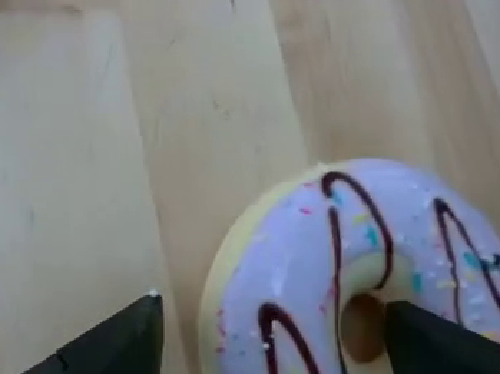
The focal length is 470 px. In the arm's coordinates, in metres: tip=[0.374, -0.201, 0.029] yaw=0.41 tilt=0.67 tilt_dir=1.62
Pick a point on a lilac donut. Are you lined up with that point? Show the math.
Lilac donut: pixel (371, 313)
Where the gripper would land if it went straight down: (282, 318)
Error right in the image ≈ 0.019 m
Error up in the image ≈ 0.001 m
Image right, in the arm's axes = (cos(yaw), sin(yaw)) = (cos(0.41), sin(0.41)) = (0.917, 0.399)
Image up, in the arm's axes = (-sin(yaw), cos(yaw)) = (-0.399, 0.917)
Move = error right × image right + error up × image up = 0.019 × (0.917, 0.399) + 0.001 × (-0.399, 0.917) = (0.017, 0.008) m
New position = tip + move = (0.374, -0.201) + (0.017, 0.008) = (0.391, -0.193) m
Length of the move = √(0.017² + 0.008²) = 0.019 m
Lined up (within 0.02 m)? 0.019 < 0.02, so yes
